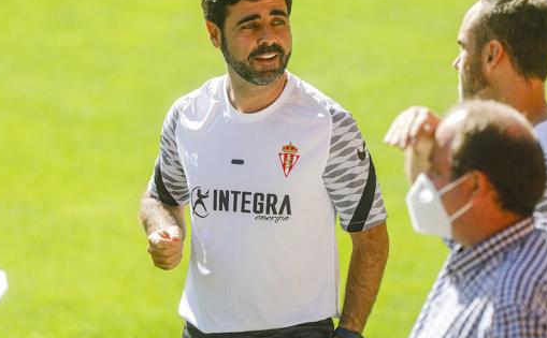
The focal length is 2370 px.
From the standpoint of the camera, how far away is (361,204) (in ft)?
32.2

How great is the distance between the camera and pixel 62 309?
19944mm

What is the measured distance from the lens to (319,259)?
9.95 meters

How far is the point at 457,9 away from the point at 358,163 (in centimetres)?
2748

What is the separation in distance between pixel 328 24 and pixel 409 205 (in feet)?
94.8

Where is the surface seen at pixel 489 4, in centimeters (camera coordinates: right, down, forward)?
(81, -62, 891)

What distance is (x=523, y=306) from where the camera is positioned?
21.3 feet

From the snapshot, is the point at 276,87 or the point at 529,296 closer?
the point at 529,296

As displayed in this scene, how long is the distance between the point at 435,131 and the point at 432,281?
44.9 feet

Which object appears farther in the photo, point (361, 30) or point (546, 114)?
point (361, 30)

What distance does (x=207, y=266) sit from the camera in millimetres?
10049

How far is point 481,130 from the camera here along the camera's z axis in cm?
668

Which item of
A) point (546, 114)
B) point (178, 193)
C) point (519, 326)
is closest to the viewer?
point (519, 326)

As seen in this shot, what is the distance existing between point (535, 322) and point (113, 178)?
20285 mm

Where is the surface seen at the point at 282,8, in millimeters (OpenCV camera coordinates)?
(38, -704, 10325)

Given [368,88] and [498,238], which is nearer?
[498,238]

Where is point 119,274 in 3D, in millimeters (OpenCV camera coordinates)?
(-1394, 955, 21458)

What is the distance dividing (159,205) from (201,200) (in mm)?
781

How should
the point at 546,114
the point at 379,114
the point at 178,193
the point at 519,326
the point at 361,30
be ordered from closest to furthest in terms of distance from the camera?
1. the point at 519,326
2. the point at 546,114
3. the point at 178,193
4. the point at 379,114
5. the point at 361,30

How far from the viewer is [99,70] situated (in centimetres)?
3318

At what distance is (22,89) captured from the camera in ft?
104

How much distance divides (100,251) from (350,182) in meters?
13.0

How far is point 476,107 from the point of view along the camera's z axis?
269 inches
